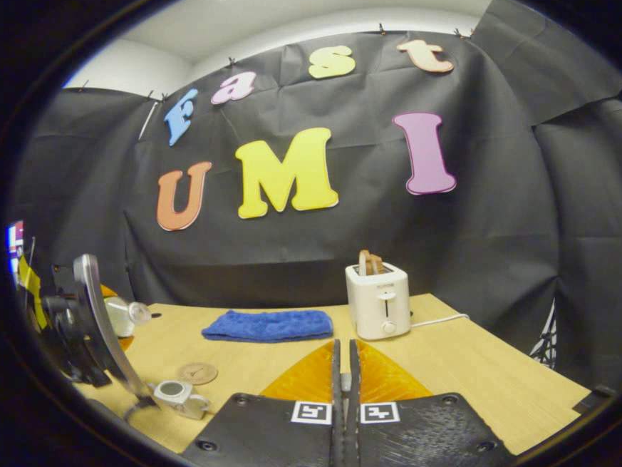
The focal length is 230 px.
In this image, is point (171, 167) over 40 cm away from the camera? Format: JSON Answer: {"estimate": true}
What is the distance between point (192, 154) and point (519, 166), measured point to point in centimetres? Format: JSON Answer: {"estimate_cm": 122.8}
dist point (335, 141) to point (357, 222) in centimetres? Format: JSON Answer: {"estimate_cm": 31.3}
So how far away from us is point (192, 171) in this picture in centimetres? Format: JSON Answer: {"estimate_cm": 84.4}
